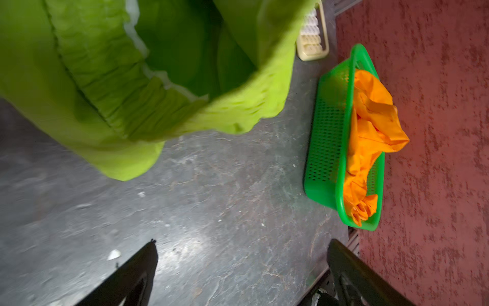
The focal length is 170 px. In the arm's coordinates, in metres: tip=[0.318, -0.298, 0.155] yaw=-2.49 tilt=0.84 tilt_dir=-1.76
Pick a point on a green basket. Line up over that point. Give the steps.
Green basket: pixel (330, 134)
Going straight down, the gripper lands at: (162, 203)
Offset right in the image ≈ 0.313 m
Offset up in the image ≈ 0.100 m
Image right, in the arm's axes = (cos(yaw), sin(yaw)) = (cos(-2.49), sin(-2.49)) = (-0.795, -0.606)
Image up, in the arm's axes = (-sin(yaw), cos(yaw)) = (0.606, -0.795)
Move = offset right · image right + offset up · image up = 0.313 · (-0.795, -0.606) + 0.100 · (0.606, -0.795) = (-0.188, -0.269) m
Target = tip + move = (0.318, -0.298) + (-0.188, -0.269) = (0.130, -0.567) m
Length of the move = √((-0.188)² + (-0.269)²) = 0.328 m
Lined up before moving (within 0.02 m)? 0.328 ≥ 0.02, so no
